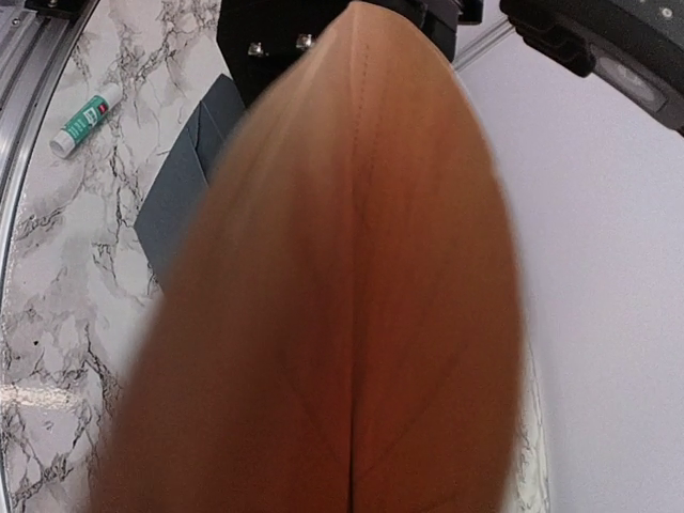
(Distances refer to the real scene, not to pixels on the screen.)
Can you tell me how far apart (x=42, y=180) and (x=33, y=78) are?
11.3cm

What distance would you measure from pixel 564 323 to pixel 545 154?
322mm

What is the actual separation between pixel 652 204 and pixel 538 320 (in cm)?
29.7

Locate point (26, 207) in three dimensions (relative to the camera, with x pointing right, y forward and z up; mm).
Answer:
(-225, 203, 34)

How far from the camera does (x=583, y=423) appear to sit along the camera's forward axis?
0.493 meters

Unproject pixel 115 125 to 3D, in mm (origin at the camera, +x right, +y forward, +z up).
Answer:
(-189, 269, 112)

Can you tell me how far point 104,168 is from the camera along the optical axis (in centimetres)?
25.2

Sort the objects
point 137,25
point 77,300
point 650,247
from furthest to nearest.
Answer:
point 650,247, point 137,25, point 77,300

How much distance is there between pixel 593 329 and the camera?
0.514m

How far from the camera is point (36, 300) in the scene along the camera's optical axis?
0.192 m

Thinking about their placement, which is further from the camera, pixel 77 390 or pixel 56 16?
pixel 56 16

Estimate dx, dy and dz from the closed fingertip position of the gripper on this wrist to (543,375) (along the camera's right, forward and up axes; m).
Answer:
(0.384, 0.480, -0.170)

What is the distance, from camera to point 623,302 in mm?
477

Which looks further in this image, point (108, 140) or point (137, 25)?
point (137, 25)

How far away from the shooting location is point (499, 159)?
702 mm

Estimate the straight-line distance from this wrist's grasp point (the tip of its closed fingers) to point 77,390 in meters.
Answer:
0.199

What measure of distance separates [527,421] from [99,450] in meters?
0.577

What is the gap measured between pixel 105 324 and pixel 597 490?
75.3 cm

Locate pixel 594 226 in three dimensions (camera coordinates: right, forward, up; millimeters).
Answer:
(460, 533, 49)

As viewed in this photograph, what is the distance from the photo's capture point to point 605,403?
18.49 inches

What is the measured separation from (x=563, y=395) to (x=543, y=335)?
121mm

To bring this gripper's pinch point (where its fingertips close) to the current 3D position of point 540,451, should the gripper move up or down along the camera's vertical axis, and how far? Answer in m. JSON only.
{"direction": "down", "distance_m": 0.284}

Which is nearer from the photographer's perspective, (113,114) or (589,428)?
(113,114)

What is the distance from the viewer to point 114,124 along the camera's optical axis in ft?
0.880

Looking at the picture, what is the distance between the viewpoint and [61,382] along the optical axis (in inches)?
7.30

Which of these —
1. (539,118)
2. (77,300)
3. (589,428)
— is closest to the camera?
(77,300)

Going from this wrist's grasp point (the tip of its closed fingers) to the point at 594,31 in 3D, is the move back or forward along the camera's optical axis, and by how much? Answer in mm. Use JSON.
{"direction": "back", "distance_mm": 46}
